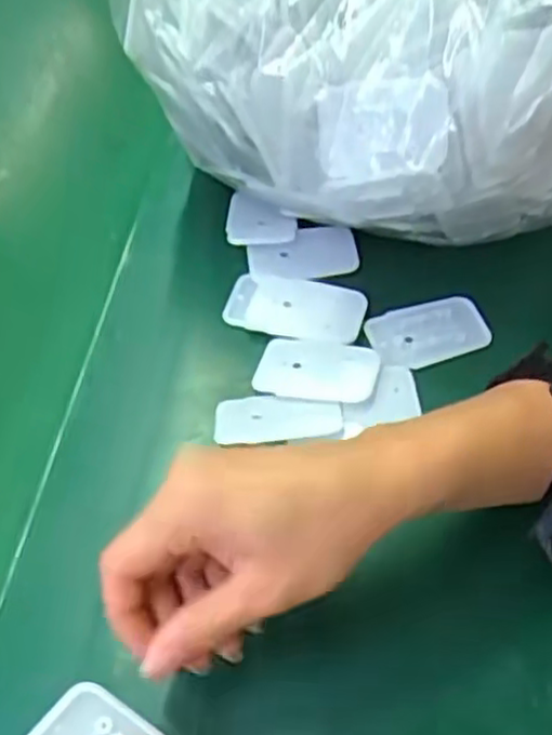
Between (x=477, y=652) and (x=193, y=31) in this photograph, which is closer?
(x=477, y=652)

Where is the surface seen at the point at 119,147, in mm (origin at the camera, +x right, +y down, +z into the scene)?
(-110, -151, 579)

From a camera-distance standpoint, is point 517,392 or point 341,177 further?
point 341,177

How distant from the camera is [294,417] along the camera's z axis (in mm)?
416

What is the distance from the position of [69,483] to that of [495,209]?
292mm

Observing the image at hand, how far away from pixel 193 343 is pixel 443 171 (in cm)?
17.4

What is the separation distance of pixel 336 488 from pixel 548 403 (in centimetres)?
11.5

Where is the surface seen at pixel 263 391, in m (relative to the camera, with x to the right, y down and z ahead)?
(-0.007, 0.016, 0.436)

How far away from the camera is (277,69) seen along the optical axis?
41.9cm

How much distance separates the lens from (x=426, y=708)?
1.063ft

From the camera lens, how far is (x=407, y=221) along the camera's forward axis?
0.46m

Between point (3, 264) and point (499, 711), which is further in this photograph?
point (3, 264)

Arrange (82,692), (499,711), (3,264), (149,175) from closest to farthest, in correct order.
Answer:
(82,692) → (499,711) → (149,175) → (3,264)

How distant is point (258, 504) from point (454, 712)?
143 mm

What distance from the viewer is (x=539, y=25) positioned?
38.1cm

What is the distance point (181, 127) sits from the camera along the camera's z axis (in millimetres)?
500

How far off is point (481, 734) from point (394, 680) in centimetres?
4.5

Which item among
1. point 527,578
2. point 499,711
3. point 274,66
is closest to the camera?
point 499,711

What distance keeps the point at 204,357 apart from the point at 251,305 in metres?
0.04

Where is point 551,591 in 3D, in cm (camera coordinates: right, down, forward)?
(13.2, 10.8, 34.6)

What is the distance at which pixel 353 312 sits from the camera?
1.529 ft

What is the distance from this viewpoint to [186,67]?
0.45 m

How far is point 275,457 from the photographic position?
299mm
